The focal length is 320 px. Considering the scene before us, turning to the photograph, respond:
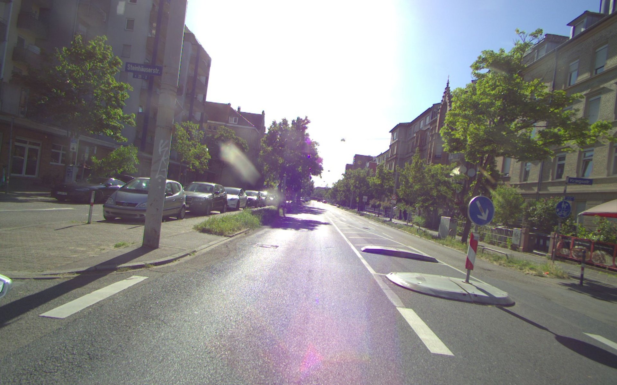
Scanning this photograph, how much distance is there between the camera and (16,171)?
77.6 feet

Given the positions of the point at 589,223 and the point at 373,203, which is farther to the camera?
the point at 373,203

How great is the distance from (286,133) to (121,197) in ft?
54.3

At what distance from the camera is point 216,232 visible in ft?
33.9

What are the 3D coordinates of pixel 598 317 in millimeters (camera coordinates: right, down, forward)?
(5470, 2130, 6020)

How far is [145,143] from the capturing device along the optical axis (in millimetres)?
34737

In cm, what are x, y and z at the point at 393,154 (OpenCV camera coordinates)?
(1890, -1020, 7148)

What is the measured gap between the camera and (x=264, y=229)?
13.9 m

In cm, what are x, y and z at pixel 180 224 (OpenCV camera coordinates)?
(-452, 79, 1111)

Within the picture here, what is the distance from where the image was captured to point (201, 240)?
8708 mm

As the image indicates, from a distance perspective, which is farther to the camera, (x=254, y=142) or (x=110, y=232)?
(x=254, y=142)

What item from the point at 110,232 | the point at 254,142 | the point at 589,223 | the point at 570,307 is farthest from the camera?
the point at 254,142

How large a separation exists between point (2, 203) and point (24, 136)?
13487 millimetres

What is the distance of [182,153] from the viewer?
35462 millimetres

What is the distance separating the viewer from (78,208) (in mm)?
13633

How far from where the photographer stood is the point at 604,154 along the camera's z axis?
20.8 metres

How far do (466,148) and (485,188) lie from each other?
15.0 metres

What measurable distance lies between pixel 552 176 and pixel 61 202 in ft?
107

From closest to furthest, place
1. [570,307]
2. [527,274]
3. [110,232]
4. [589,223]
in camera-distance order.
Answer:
[570,307]
[110,232]
[527,274]
[589,223]

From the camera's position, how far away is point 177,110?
6839 millimetres

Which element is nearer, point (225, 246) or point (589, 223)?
point (225, 246)

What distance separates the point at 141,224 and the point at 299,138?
1720cm

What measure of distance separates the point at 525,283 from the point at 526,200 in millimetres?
22937
